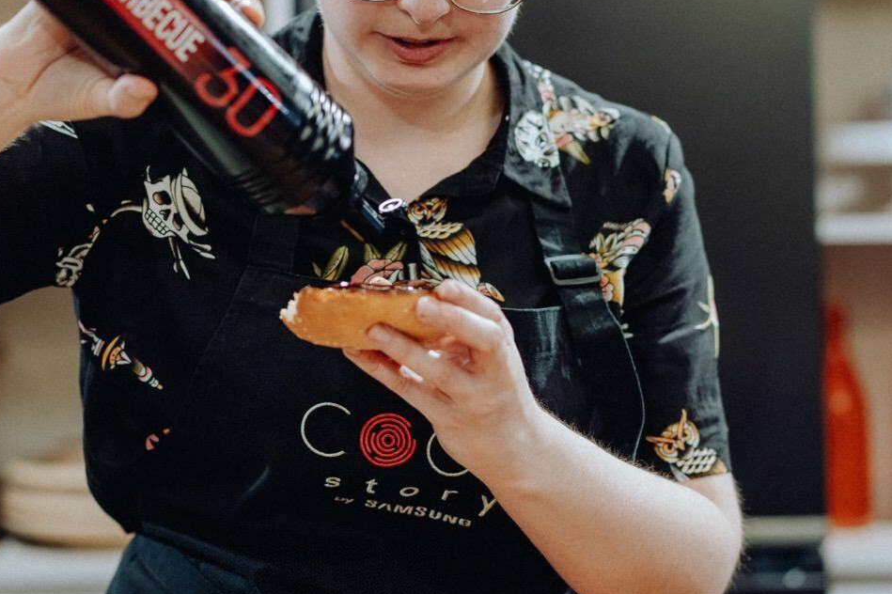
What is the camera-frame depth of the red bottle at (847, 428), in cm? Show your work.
Opposite edges: (841, 308), (850, 526)
Physical span parallel to the image plane ≈ 34.4 cm
Apparent span = √((850 − 841)² + (526 − 308)²) = 218 px
Focal length ≈ 1420 px
Distance from the camera = focal length × physical span / apparent span = 1420 × 34.4 / 218 = 224.1 cm
